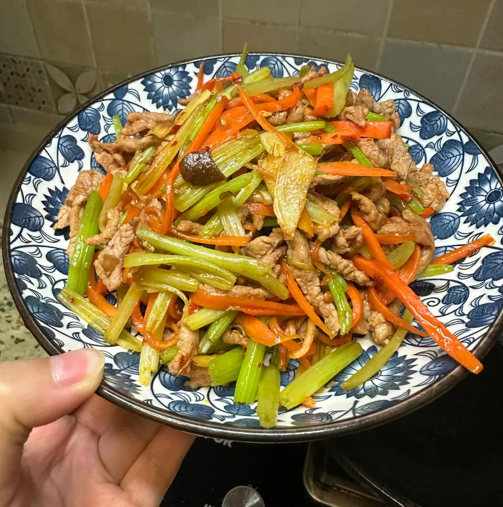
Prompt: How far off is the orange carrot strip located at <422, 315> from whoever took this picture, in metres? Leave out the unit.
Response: 0.273

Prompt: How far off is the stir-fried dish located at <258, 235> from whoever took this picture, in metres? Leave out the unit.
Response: 0.290

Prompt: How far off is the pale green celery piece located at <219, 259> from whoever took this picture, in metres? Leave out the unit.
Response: 0.274

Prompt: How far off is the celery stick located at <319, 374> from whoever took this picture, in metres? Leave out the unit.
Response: 0.272

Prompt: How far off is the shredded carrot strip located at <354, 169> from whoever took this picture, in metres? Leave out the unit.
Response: 0.281

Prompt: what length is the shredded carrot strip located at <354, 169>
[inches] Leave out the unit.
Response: 1.3

